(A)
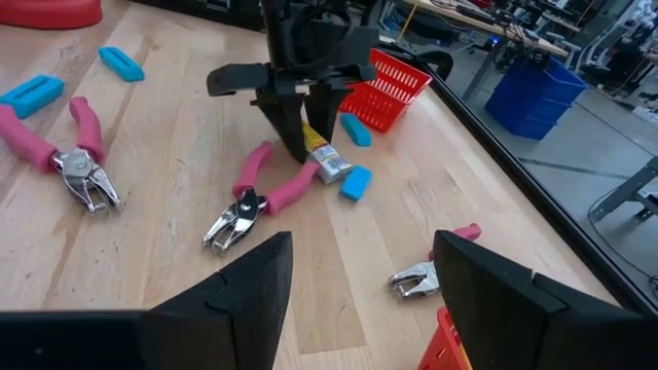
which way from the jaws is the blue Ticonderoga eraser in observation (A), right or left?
left
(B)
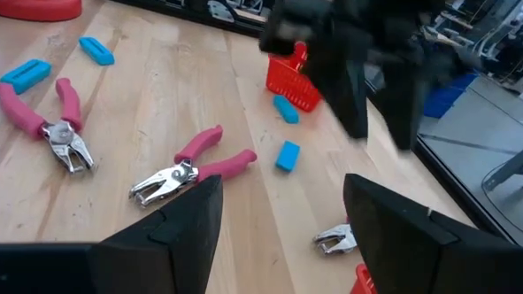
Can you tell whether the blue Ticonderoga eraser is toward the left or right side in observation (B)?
left
